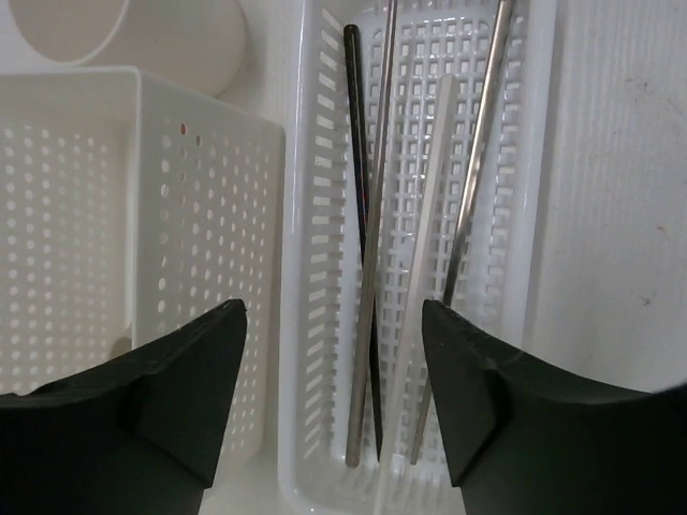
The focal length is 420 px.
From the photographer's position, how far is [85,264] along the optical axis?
10.13 inches

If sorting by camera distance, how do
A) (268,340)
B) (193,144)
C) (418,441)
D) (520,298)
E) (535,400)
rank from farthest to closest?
(268,340) → (418,441) → (520,298) → (193,144) → (535,400)

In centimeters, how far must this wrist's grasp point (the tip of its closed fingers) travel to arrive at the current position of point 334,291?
7.7

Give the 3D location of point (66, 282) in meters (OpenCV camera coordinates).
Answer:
(-0.167, 0.011, 0.247)

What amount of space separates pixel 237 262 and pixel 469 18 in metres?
0.159

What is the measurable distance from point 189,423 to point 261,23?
0.709 ft

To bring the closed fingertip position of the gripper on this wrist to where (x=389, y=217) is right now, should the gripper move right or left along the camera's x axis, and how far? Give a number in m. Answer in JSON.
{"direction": "right", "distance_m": 0.028}

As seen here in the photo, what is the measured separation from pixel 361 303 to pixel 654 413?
0.609ft

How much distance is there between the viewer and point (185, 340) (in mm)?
103

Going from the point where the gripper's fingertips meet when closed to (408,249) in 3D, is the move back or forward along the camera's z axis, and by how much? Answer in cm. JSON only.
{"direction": "forward", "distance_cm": 6.4}

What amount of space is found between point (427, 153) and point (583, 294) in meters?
0.098

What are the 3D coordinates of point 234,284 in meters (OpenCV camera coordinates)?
(-0.056, 0.011, 0.209)

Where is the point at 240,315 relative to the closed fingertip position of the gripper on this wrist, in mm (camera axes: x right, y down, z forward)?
(-30, 2, -6)

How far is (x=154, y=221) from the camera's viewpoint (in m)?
0.155

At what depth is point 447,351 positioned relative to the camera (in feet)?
0.363

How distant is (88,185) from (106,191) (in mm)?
13

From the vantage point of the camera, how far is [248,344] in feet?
0.750

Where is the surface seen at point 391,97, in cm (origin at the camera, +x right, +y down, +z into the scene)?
(2.2, -8.3, 20.8)

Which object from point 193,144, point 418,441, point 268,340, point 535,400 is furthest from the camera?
point 268,340

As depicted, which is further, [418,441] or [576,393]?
[418,441]

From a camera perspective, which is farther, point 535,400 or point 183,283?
point 183,283

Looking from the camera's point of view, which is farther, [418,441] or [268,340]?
[268,340]

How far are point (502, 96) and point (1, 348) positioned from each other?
11.13 inches

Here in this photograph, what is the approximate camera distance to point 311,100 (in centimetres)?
20.2

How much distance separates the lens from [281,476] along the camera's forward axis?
8.46 inches

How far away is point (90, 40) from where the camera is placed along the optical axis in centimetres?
20.9

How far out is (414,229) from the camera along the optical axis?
8.33 inches
